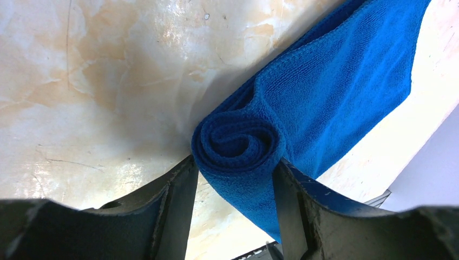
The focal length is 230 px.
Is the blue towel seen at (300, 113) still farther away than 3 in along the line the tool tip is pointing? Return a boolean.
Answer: false
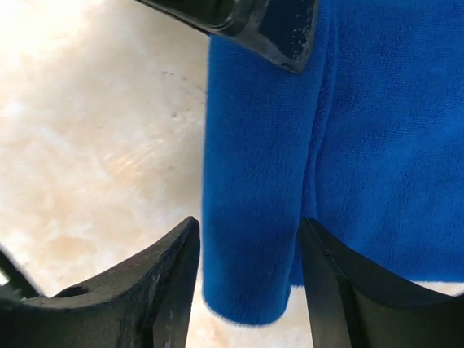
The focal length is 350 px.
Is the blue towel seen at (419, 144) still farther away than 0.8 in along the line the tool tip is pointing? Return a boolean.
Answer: true
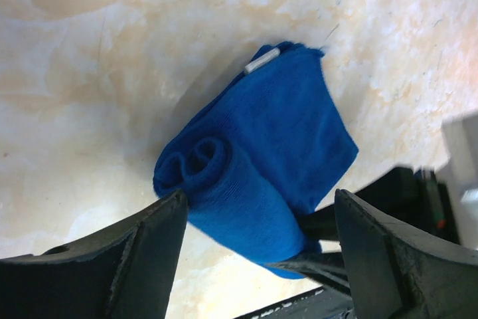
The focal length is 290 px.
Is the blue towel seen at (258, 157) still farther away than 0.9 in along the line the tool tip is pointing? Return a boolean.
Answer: true
